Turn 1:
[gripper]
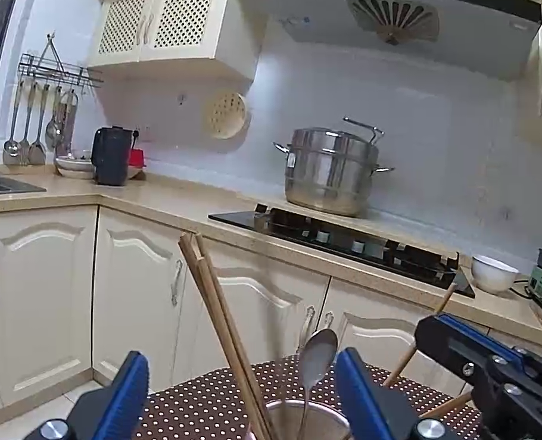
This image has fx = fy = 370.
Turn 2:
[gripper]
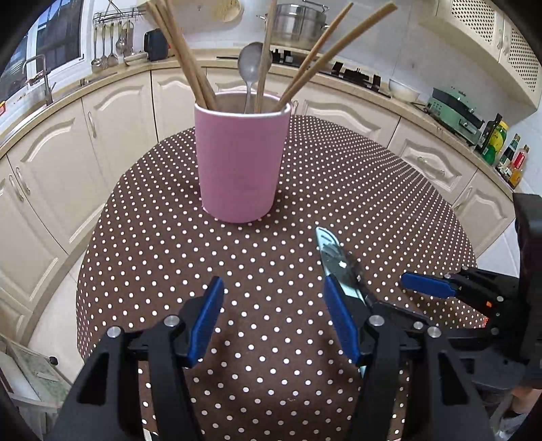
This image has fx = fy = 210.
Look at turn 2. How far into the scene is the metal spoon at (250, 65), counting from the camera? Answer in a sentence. The metal spoon at (250, 65) lies at roughly 15.2 cm from the camera.
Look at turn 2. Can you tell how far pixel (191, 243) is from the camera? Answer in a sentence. From the look of it, pixel (191, 243) is 18.2 cm from the camera.
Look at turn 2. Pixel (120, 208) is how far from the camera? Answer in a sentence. Along the camera's viewing axis, pixel (120, 208) is 19.2 cm out.
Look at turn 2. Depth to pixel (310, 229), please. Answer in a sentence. The depth of pixel (310, 229) is 21.3 cm.
